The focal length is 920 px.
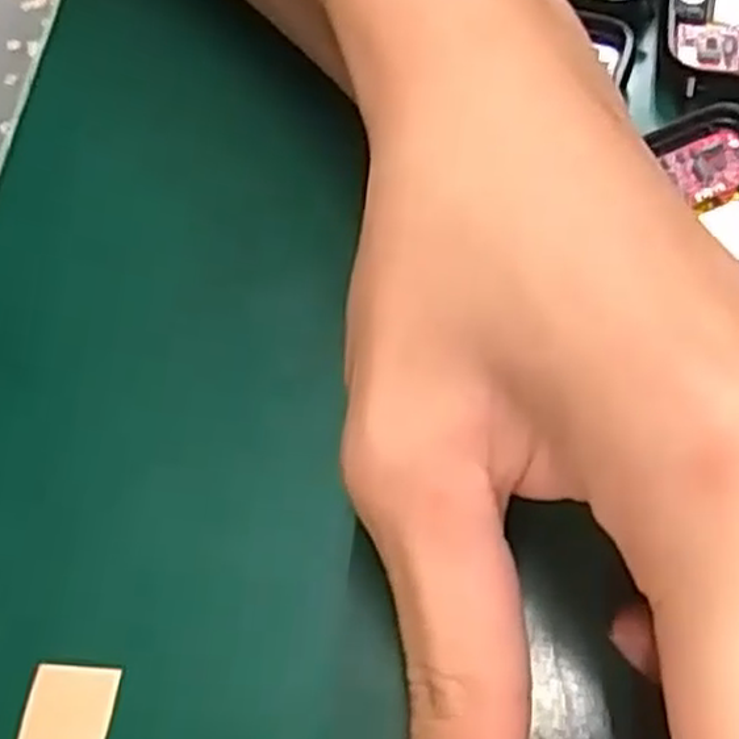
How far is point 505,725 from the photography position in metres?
0.13

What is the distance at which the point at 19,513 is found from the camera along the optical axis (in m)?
0.19

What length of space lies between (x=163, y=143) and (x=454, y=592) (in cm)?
14.1

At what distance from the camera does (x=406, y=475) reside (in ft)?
0.46

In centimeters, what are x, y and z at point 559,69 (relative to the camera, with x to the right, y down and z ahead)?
(3.5, -5.5, 16.7)

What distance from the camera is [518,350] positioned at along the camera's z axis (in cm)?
13.2

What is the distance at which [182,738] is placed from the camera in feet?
0.60

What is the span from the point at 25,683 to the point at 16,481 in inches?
1.54

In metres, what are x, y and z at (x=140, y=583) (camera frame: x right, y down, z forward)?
(-0.043, 0.041, 0.186)

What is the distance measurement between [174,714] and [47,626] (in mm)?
29

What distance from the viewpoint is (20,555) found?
19.0 cm

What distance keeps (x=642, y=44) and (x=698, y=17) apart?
16mm

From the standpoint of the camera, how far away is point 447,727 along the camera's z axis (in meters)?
0.14

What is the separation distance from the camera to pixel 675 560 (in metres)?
0.11

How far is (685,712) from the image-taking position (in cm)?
11.7

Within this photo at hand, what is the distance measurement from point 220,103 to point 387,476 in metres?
0.13

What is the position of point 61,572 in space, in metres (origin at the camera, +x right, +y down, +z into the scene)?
(-0.057, 0.039, 0.189)
